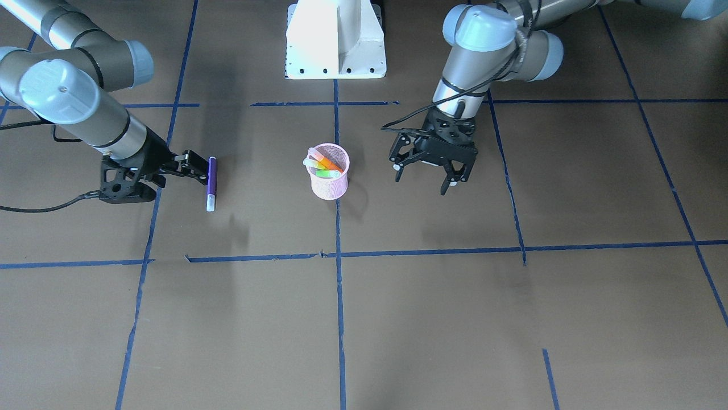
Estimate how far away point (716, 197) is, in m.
0.929
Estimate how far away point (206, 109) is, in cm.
97.2
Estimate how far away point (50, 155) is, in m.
0.899
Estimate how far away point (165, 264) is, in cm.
81.3
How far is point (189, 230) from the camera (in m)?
0.843
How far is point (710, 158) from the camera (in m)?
0.975
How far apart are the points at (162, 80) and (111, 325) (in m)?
0.603
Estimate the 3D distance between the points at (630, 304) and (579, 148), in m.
0.383
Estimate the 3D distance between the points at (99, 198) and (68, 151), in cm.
16.1
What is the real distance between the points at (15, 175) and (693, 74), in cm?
173.2
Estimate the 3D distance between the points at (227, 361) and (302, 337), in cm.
14.7
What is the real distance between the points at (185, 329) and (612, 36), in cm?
134.6
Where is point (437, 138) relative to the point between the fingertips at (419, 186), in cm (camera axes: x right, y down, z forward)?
1.4, -7.3, -11.3
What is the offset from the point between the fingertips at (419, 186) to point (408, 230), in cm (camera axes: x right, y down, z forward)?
-1.1, 9.2, 10.4
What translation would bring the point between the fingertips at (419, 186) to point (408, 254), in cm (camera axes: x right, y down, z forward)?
-1.2, 14.2, 7.9
